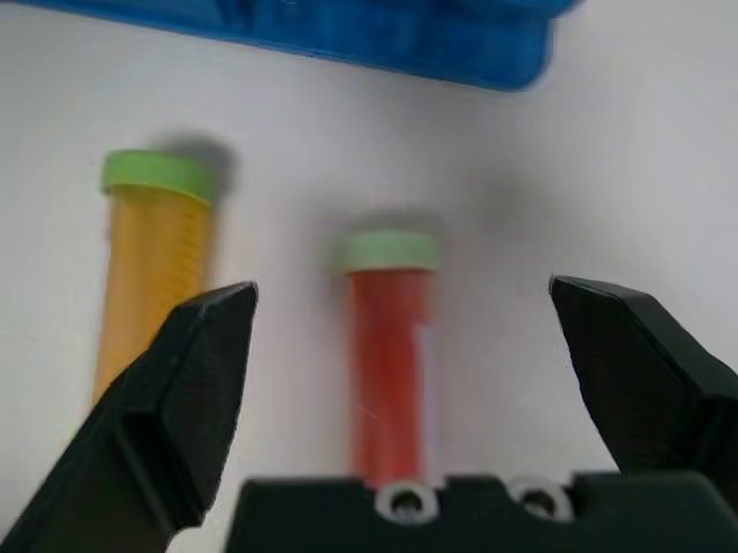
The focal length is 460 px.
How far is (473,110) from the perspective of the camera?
0.183 metres

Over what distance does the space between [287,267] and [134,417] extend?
0.362 ft

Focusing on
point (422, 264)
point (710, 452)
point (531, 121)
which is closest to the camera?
point (710, 452)

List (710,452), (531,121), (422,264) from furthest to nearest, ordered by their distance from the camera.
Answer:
(531,121)
(422,264)
(710,452)

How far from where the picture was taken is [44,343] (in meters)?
0.159

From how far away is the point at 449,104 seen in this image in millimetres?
183

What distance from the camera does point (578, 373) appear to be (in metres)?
0.093

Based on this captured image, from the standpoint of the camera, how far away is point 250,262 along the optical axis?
0.167 meters

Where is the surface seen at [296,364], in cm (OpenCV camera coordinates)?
(-2.4, 3.2, 16.3)

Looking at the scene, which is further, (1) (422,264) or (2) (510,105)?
(2) (510,105)

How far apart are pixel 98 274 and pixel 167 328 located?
11.1cm

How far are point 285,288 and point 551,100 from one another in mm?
132

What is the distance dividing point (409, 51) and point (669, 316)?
5.78 inches

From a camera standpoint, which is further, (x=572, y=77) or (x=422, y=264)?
(x=572, y=77)

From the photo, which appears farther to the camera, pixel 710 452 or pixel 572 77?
pixel 572 77

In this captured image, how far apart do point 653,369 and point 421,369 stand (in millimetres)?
84

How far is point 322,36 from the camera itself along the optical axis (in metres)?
0.178

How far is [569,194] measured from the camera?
0.179 m

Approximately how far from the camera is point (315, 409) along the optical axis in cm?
16.1

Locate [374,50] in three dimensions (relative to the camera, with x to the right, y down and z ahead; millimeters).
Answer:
(4, -89, 180)

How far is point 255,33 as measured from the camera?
178mm

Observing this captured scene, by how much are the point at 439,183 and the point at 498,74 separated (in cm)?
5.3

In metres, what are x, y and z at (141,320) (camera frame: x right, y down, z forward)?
(-0.069, 0.015, 0.140)
